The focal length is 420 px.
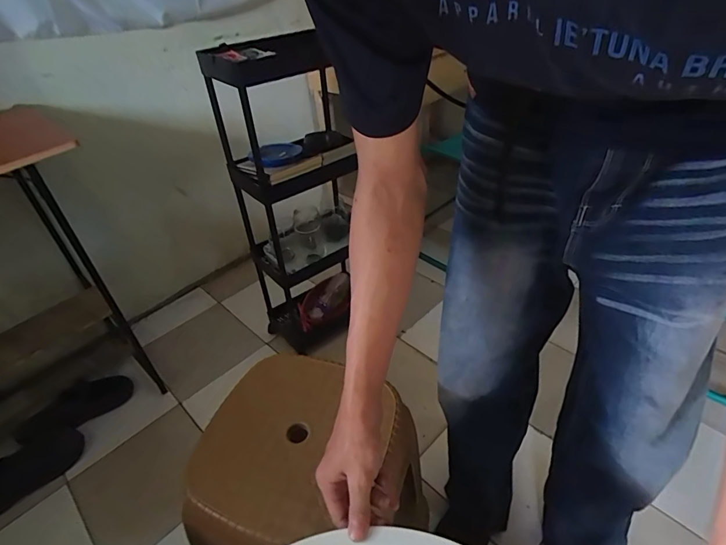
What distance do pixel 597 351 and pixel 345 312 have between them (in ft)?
2.765

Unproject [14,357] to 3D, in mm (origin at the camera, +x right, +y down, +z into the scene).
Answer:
(-774, 188, 928)

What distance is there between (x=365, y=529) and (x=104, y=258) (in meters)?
1.112

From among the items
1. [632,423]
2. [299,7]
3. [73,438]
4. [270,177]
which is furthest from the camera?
[299,7]

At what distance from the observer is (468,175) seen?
21.48 inches

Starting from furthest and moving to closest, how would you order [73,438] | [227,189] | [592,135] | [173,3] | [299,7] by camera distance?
[227,189] > [299,7] > [173,3] > [73,438] > [592,135]

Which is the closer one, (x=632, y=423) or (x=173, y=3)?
(x=632, y=423)

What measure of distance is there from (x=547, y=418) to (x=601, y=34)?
0.980 m

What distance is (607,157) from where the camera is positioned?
1.337 feet

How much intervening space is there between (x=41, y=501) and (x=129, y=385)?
30.2 centimetres

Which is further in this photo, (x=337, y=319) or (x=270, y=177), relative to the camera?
(x=337, y=319)

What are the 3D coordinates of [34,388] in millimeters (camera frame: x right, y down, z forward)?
(-864, 306, 1099)

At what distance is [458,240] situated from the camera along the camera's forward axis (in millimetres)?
587

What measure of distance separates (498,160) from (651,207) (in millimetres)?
165

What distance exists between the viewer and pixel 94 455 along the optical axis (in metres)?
1.011

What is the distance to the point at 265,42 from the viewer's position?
3.048 feet

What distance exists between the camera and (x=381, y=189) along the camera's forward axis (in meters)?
0.410

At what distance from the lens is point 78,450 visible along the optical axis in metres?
1.036

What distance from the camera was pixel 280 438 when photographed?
23.01 inches

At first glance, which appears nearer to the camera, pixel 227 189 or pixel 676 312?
pixel 676 312

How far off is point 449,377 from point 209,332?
917 millimetres

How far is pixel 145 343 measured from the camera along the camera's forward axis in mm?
1244

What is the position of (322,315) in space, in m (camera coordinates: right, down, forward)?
(-0.126, 0.131, 1.280)
